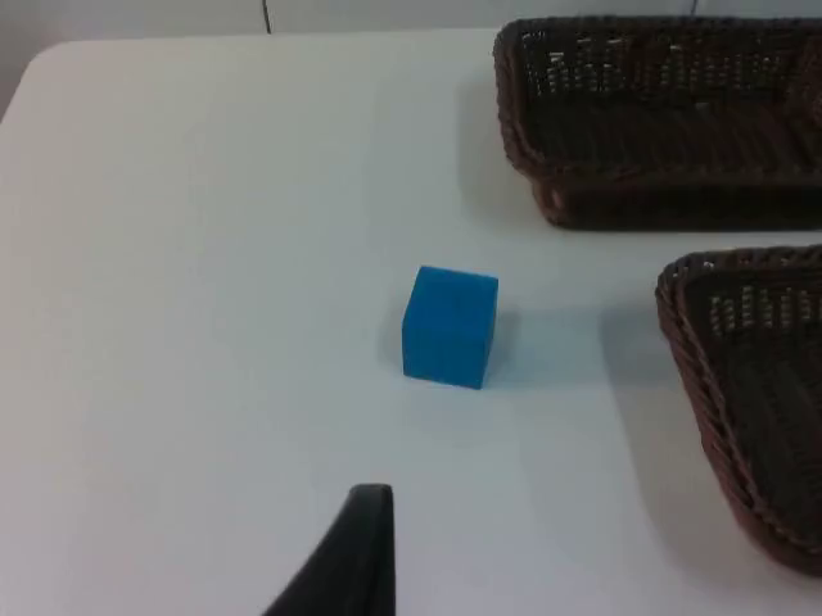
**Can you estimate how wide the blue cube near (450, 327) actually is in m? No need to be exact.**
About 0.05 metres

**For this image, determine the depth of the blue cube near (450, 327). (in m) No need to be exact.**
About 0.45 metres

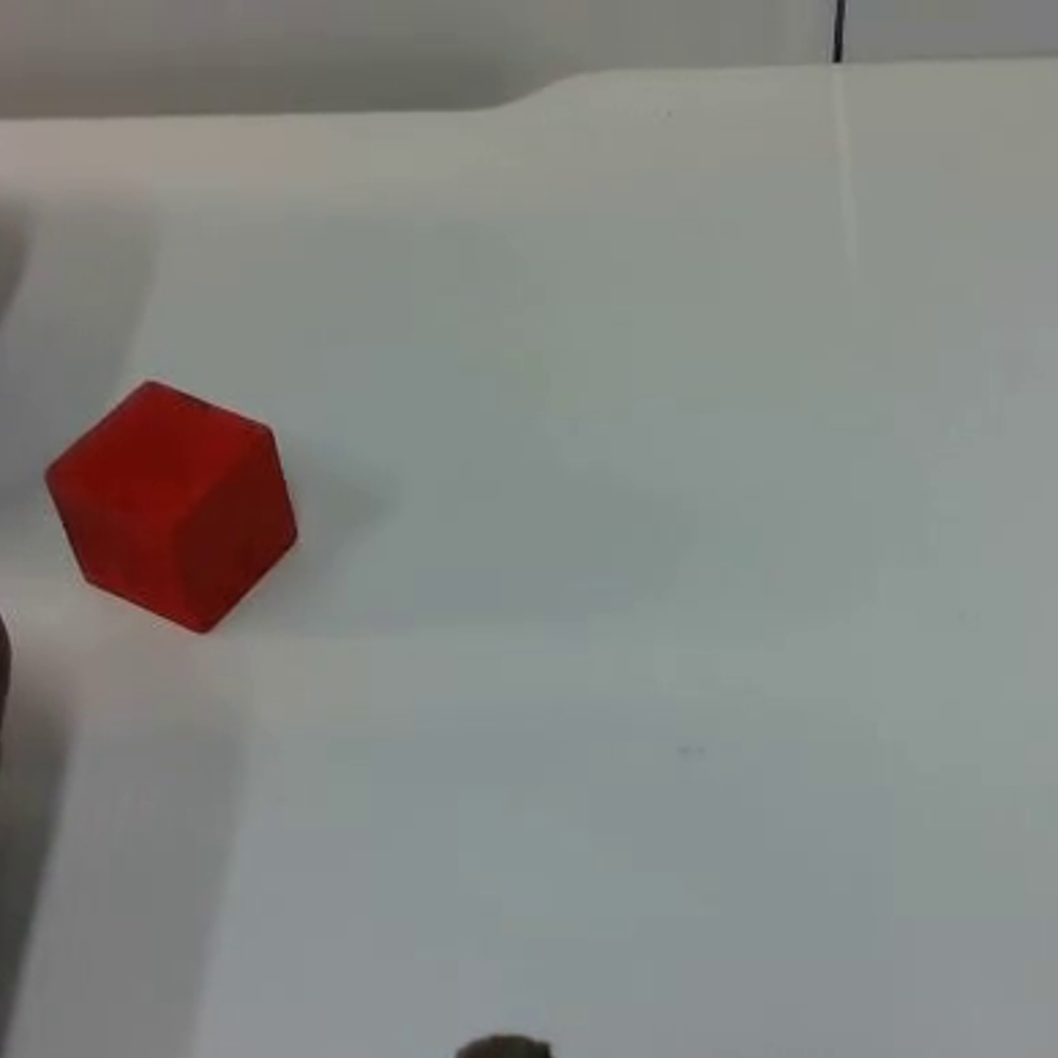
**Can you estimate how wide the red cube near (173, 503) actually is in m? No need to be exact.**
About 0.08 metres

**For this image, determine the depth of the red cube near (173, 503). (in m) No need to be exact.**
About 0.49 metres

